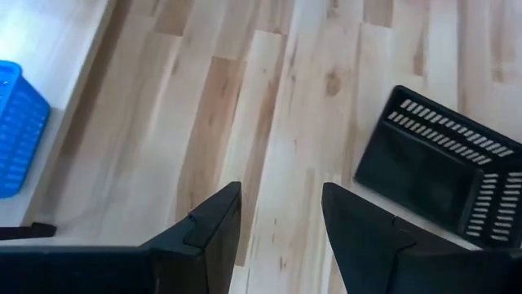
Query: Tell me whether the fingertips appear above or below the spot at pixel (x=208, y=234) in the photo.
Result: Above
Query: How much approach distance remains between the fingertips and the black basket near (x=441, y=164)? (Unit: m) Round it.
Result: Around 0.19 m
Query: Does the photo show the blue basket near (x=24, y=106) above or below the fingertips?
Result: Above
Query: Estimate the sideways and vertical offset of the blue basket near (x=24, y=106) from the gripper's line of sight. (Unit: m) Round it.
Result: 0.21 m to the left, then 0.01 m up
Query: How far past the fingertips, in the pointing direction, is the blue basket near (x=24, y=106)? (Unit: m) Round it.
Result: Around 0.12 m
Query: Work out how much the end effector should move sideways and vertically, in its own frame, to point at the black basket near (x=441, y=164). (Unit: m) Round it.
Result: 0.20 m to the right, then 0.07 m down
